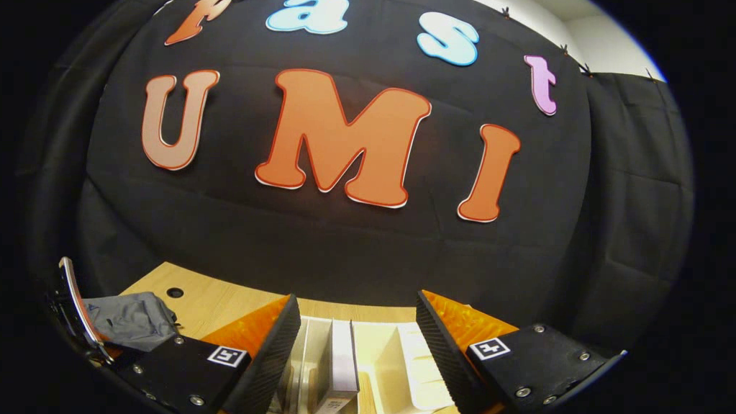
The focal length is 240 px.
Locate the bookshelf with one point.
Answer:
[401,381]

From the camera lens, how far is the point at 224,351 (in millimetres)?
63

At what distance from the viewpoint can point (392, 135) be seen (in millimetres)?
490

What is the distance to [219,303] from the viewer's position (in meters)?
0.492

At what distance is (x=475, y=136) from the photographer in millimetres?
514

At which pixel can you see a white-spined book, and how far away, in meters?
[341,366], 0.206 meters

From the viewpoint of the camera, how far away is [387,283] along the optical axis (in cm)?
63.3

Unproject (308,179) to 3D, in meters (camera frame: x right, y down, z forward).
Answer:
(-0.136, -0.071, 0.512)

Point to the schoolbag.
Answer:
(132, 319)

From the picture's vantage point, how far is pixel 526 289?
72.9cm

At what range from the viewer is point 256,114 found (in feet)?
1.476

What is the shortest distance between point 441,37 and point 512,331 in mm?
670

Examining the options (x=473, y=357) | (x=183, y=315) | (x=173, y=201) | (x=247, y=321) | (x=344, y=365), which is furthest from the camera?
(x=173, y=201)

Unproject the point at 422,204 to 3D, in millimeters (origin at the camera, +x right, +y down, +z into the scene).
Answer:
(134, -7, 557)

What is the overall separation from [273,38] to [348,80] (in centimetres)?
24.7

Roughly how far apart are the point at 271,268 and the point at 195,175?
0.360m

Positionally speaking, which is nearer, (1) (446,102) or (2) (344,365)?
(2) (344,365)

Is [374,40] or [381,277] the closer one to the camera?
[374,40]

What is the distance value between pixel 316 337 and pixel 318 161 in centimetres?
41.6

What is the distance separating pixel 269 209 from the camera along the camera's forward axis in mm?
529
